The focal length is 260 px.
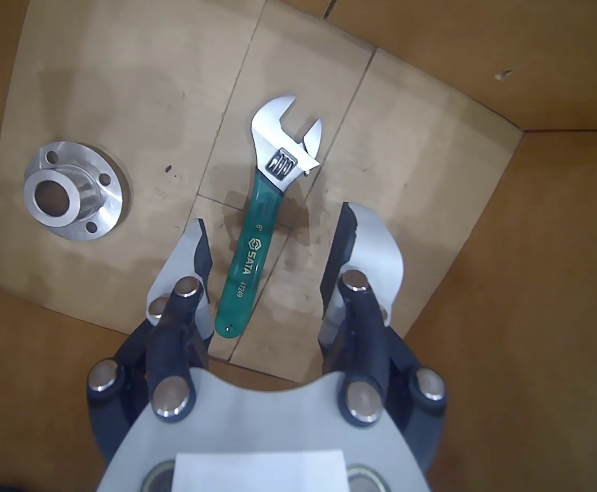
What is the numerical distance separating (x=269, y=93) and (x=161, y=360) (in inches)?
5.13

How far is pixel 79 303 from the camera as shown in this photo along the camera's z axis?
157 millimetres

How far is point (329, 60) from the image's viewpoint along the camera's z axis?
127mm

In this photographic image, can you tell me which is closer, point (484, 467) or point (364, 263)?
point (364, 263)

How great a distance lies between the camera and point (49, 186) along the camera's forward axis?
0.109m

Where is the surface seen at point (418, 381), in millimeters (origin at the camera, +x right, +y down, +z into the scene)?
(31, 36, 71)

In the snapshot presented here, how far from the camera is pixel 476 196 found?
0.544ft

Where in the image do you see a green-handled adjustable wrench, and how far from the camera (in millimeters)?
[253,251], 150 millimeters

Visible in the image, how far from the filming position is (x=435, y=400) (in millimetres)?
68

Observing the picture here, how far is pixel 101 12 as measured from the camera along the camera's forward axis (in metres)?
0.099

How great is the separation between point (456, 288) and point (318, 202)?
0.108 metres

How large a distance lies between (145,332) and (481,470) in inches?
6.57

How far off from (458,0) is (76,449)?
245mm

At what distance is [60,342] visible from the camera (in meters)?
0.144

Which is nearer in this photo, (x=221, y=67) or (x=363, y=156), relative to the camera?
(x=221, y=67)

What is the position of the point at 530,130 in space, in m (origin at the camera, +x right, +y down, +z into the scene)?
(0.141, -0.069, 0.150)

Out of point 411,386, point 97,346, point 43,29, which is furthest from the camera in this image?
point 97,346

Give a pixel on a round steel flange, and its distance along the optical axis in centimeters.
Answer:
(76, 189), 10.9 centimeters

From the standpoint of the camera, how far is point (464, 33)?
9.1cm
